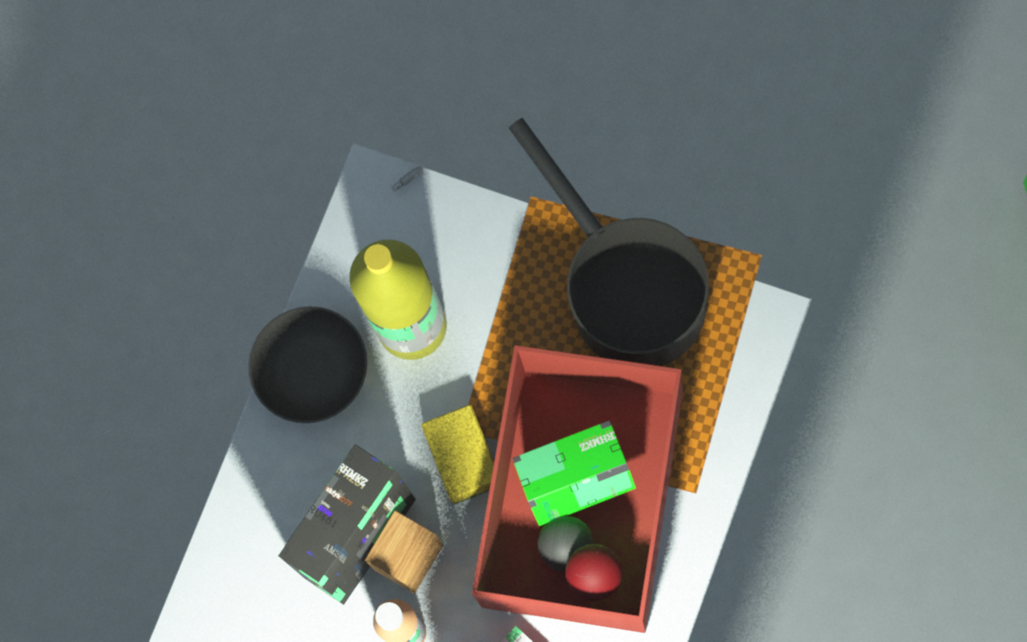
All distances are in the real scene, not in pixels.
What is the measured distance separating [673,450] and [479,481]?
0.240 metres

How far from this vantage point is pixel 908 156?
3.830 m

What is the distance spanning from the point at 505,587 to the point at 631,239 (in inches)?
18.02

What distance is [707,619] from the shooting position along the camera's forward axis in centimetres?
367.0

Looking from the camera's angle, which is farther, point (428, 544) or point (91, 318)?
point (91, 318)

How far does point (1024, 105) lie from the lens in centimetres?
383.6

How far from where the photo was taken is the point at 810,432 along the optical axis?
3.730 m

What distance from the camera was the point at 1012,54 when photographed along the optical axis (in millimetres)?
3859

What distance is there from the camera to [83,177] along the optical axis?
3940 millimetres

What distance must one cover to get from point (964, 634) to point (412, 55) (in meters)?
1.310

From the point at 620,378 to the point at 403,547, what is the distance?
334 millimetres

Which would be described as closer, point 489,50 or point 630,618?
point 630,618

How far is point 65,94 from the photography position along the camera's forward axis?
398.1 cm

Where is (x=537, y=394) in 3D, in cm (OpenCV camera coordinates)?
(2.9, 9.0, 289.6)

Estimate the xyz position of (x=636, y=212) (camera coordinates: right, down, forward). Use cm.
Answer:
(20.2, -17.8, 384.5)

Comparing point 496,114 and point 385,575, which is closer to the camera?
point 385,575

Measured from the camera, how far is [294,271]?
152.30 inches
